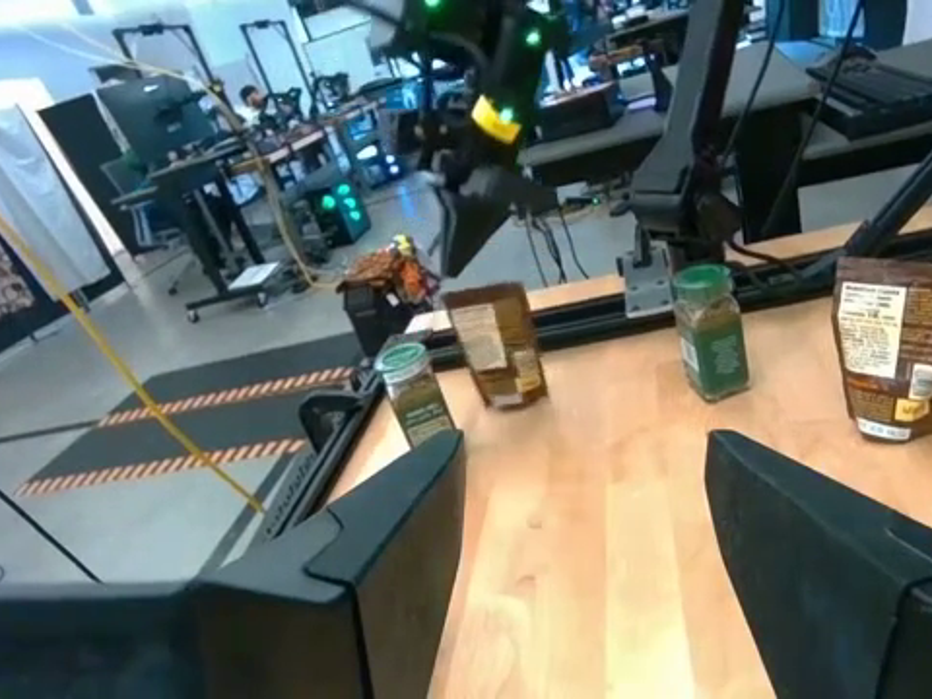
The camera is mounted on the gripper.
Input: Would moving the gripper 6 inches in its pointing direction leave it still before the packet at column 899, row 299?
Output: Yep.
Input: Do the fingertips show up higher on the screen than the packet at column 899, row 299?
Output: Nope.
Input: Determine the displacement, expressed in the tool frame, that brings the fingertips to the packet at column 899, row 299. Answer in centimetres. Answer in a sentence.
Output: The hand-frame displacement from the fingertips to the packet at column 899, row 299 is 22.8 centimetres right, 4.9 centimetres down and 29.8 centimetres forward.
